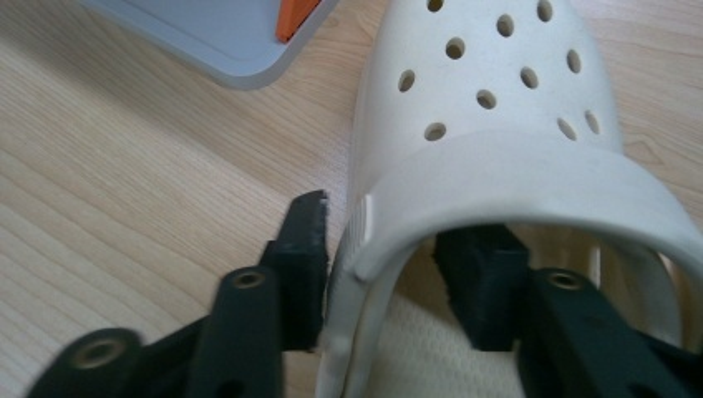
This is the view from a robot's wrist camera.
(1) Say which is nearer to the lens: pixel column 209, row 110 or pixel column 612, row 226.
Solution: Pixel column 612, row 226
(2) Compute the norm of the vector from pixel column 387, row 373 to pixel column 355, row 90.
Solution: Approximately 13.8cm
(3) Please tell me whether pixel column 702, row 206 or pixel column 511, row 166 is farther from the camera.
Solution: Pixel column 702, row 206
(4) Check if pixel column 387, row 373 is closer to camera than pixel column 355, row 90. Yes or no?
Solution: Yes
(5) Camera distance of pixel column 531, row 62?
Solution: Approximately 9.6cm
